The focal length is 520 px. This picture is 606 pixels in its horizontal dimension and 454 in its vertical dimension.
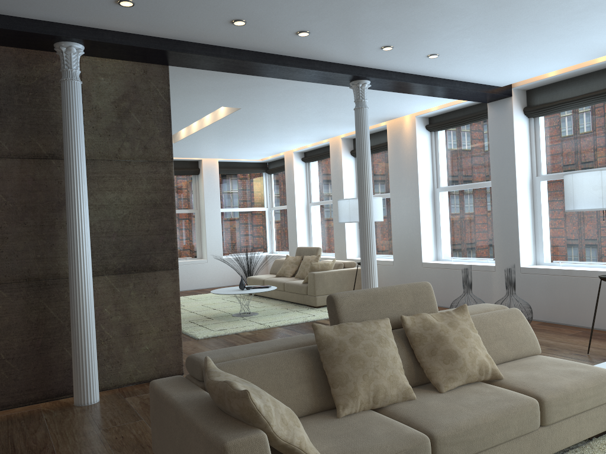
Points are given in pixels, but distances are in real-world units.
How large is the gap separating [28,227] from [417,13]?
11.8 ft

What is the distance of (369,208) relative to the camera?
18.7 ft

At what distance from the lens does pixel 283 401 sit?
2.59m

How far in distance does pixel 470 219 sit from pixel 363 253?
9.48 ft

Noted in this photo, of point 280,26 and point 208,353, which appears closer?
point 208,353

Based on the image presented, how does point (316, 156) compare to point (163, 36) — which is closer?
point (163, 36)

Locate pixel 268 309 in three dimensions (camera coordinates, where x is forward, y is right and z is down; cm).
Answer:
(849, -55, 134)

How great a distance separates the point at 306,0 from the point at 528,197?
4448 millimetres

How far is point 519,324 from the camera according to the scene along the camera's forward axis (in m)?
3.62

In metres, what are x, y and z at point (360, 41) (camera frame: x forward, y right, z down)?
(4.76, 0.52, -1.69)

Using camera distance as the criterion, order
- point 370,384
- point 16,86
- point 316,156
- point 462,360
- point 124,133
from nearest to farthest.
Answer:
point 370,384 < point 462,360 < point 16,86 < point 124,133 < point 316,156

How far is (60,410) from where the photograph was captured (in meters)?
4.09

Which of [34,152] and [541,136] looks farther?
[541,136]

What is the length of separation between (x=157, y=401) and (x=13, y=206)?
2.53 meters

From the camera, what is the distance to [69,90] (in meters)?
4.19

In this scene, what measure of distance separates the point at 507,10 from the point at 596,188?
69.6 inches

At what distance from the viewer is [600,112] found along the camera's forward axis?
621cm

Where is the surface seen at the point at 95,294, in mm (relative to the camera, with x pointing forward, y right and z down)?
(4526, -1789, 584)

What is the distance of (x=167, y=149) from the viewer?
4878mm

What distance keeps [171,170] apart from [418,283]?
2.64 metres

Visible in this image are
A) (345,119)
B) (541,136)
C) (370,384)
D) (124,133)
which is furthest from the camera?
(345,119)

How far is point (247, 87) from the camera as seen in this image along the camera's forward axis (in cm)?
612

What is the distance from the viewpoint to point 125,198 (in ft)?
15.3
